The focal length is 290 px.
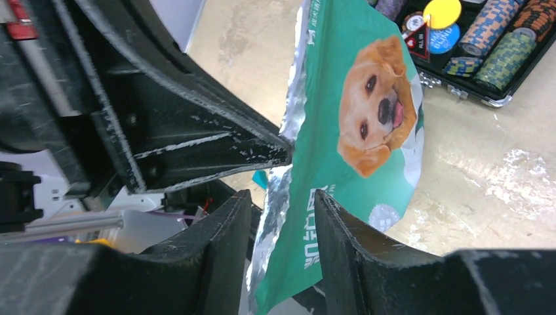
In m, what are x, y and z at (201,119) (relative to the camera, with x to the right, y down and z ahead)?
(-0.040, -0.021, 0.140)

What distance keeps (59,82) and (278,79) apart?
517 mm

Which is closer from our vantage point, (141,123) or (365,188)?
(141,123)

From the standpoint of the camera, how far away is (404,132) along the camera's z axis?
0.27 metres

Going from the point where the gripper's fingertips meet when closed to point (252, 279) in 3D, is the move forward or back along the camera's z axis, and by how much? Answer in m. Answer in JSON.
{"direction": "forward", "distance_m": 0.021}

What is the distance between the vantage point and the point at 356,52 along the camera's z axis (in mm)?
197

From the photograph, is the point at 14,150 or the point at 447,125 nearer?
the point at 14,150

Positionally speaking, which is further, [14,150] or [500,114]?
[500,114]

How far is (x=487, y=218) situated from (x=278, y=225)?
0.38 metres

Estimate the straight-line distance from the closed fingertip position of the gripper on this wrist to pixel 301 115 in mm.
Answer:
52

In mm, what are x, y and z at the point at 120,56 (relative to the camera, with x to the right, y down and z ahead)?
(-67, -44, 117)

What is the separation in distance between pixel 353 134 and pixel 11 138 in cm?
20.0

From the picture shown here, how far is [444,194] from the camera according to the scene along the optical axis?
1.424 ft

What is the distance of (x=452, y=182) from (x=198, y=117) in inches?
16.51

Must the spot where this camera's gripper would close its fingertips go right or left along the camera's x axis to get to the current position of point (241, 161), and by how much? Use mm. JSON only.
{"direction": "left", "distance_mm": 21}

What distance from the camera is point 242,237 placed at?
0.389 ft

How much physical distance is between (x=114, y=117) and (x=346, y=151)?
156 millimetres

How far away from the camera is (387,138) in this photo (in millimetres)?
255

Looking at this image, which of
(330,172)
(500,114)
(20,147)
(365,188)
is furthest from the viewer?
(500,114)

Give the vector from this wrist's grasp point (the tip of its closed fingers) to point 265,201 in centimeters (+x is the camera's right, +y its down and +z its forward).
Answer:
(-0.8, -0.3, 1.6)

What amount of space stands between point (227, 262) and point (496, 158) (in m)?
0.45

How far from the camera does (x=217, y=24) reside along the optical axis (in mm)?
692

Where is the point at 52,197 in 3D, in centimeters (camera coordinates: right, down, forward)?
(-31.9, 4.9, 38.8)

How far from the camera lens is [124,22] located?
0.366ft

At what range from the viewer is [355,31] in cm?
18.7

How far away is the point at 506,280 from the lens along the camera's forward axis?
31mm

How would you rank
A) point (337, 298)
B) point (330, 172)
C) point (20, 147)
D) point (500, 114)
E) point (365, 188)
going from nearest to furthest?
point (337, 298) < point (20, 147) < point (330, 172) < point (365, 188) < point (500, 114)
